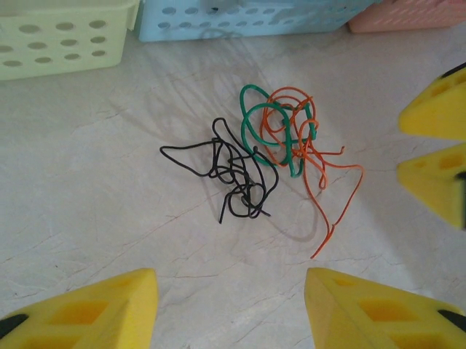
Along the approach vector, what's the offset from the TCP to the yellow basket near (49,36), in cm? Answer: 8.4 cm
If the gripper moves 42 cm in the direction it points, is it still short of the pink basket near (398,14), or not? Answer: No
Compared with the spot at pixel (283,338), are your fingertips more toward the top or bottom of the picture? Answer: Top
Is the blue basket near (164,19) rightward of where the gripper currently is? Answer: No
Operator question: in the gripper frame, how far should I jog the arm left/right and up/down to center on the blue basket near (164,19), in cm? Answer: Left by 4.1 cm / up by 8.2 cm
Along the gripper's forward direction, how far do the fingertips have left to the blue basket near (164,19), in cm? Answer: 13.3 cm
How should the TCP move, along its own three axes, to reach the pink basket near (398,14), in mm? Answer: Right by 157 mm / up by 91 mm / forward by 233 mm
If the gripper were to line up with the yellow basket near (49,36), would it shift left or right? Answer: Left
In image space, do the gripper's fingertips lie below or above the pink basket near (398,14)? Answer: Below
